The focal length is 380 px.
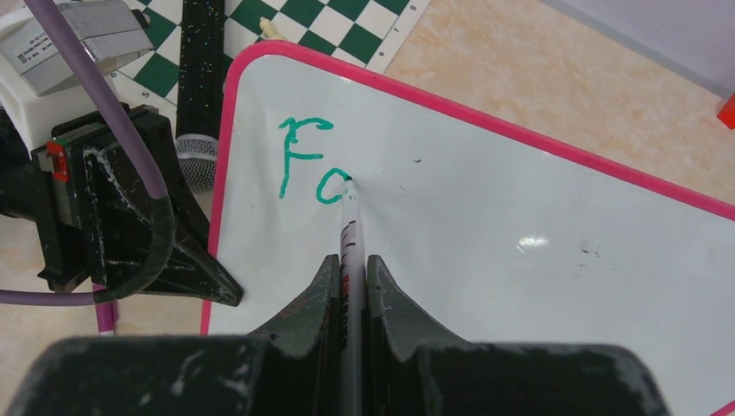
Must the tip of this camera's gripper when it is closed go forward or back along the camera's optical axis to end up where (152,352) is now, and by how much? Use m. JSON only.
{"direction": "back", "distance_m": 0.117}

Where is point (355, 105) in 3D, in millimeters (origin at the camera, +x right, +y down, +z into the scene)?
(-5, -48, 169)

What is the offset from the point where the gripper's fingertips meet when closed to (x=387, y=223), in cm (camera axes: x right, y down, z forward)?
(1.5, -1.4, 5.1)

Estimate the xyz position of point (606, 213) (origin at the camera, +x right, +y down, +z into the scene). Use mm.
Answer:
(115, 1, 180)

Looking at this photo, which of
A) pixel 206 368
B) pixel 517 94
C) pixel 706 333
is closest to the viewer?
pixel 206 368

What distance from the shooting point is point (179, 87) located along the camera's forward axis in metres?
0.348

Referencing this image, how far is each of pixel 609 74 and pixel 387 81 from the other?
420 millimetres

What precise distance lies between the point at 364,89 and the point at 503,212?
9.1cm

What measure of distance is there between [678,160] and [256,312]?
19.72 inches

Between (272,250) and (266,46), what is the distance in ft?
0.369

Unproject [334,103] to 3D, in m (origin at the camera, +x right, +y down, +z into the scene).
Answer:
(-0.015, -0.049, 0.170)

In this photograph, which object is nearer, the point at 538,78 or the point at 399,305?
the point at 399,305

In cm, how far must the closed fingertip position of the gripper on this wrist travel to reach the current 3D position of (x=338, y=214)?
5.7

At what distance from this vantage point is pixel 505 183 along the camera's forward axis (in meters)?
0.179

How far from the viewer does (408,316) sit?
83mm

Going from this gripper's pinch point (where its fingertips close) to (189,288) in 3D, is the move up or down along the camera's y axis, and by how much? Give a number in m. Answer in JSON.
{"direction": "down", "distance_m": 0.028}

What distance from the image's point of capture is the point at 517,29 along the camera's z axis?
44.5cm

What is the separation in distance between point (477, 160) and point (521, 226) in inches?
1.73

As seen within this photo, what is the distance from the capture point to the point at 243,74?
16.8 centimetres

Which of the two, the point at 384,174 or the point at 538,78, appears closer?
the point at 384,174

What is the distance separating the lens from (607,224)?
0.598 ft

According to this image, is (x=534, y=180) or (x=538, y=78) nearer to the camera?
(x=534, y=180)

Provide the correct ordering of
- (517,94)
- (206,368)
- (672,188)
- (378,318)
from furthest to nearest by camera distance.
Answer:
(517,94), (672,188), (378,318), (206,368)

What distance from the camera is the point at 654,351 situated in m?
0.221

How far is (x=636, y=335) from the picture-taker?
0.216 m

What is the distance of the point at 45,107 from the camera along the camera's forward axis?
16.7 centimetres

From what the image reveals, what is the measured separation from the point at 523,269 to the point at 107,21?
0.762ft
